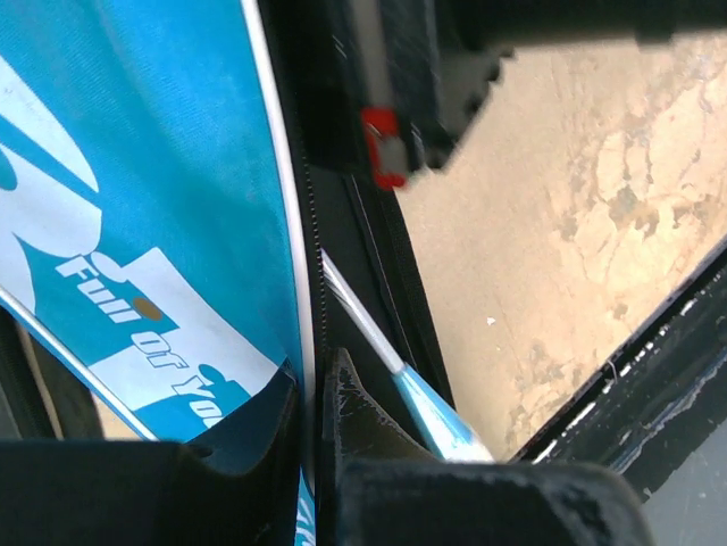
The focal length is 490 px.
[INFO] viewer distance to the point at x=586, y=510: 1.3 in
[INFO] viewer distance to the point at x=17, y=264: 6.9 in
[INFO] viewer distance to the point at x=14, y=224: 6.6 in
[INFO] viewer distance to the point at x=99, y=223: 6.3 in
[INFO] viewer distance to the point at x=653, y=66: 12.6 in
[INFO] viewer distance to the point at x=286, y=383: 4.5 in
